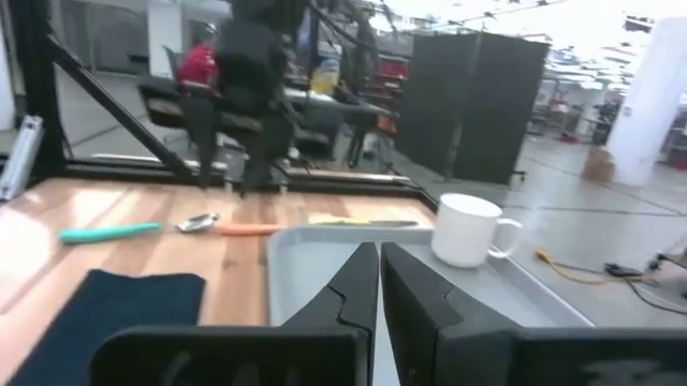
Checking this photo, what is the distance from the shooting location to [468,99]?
12.409 feet

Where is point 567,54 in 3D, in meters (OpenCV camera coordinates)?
(3.066, -1.949, 4.746)

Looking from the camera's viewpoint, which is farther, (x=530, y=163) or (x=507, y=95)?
(x=530, y=163)

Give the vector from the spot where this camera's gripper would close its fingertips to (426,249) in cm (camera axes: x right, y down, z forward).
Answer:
(12.0, 6.8, 44.7)

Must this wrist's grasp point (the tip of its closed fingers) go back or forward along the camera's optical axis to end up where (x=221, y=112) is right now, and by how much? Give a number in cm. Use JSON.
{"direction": "forward", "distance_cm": 21.7}

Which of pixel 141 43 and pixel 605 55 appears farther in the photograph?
pixel 605 55

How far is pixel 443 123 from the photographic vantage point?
4139mm

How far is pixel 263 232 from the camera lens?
1.750 feet

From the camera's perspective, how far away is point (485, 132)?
3938 mm

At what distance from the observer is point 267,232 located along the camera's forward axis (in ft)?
1.76

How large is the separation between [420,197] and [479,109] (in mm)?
3440

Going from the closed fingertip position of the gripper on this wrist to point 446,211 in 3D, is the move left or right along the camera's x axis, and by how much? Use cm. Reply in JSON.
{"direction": "right", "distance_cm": 13.5}

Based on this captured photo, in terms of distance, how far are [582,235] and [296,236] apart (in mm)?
3634

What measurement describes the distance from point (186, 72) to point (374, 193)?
2.70m

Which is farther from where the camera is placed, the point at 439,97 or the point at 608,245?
the point at 439,97

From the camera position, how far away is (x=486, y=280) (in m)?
0.49

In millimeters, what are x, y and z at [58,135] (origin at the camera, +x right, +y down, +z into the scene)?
(-508, -106, 610)

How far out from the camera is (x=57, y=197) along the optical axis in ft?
1.79

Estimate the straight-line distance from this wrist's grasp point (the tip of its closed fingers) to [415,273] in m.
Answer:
0.03

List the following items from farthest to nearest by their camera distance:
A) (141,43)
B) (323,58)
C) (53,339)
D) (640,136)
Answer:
1. (640,136)
2. (141,43)
3. (323,58)
4. (53,339)

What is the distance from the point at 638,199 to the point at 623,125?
1047 mm

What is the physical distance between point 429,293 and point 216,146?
0.952ft

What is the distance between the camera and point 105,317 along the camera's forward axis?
0.32 meters

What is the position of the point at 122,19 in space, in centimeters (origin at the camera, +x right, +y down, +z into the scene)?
(-259.7, -205.5, 402.3)

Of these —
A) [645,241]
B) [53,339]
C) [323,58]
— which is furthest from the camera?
[645,241]

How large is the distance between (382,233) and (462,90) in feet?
12.28

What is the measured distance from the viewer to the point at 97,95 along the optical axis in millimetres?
595
